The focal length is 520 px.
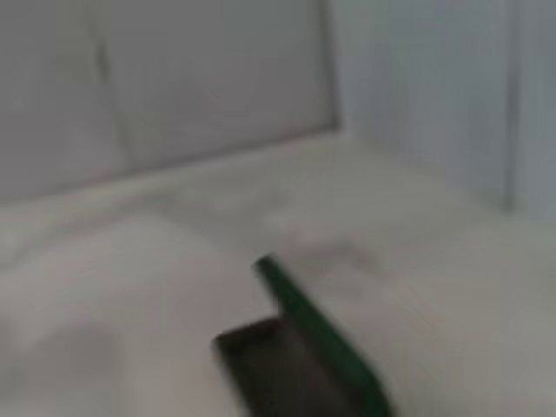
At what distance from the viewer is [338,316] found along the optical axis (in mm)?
487

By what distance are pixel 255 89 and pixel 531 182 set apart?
18.38 inches

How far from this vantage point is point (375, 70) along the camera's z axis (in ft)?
2.528

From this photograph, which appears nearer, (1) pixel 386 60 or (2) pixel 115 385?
(2) pixel 115 385

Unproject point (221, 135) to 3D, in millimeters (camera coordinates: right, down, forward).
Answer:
(-105, -126, 884)

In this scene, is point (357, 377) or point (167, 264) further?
point (167, 264)

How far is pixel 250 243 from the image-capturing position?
64.2 cm

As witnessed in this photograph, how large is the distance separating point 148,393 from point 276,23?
0.620 metres

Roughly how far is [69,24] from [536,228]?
65.7 cm

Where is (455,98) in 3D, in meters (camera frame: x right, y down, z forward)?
(0.205, -0.133, 0.632)

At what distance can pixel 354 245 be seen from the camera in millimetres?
605

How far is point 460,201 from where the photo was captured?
0.674m

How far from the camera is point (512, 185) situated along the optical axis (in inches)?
23.57

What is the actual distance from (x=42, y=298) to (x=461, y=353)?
0.427m

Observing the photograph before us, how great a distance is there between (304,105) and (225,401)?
61.4 cm

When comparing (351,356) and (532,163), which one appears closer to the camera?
(351,356)

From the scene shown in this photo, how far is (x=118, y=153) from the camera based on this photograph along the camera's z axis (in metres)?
0.831

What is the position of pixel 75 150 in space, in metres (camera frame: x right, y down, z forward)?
(-0.317, -0.090, 0.806)

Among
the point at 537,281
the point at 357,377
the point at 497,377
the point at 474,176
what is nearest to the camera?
the point at 357,377

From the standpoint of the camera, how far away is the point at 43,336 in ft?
1.657

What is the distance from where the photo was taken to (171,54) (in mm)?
801

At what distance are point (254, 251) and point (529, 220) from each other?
0.314m

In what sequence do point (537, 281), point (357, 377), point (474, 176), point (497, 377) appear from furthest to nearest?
point (474, 176) > point (537, 281) > point (497, 377) > point (357, 377)
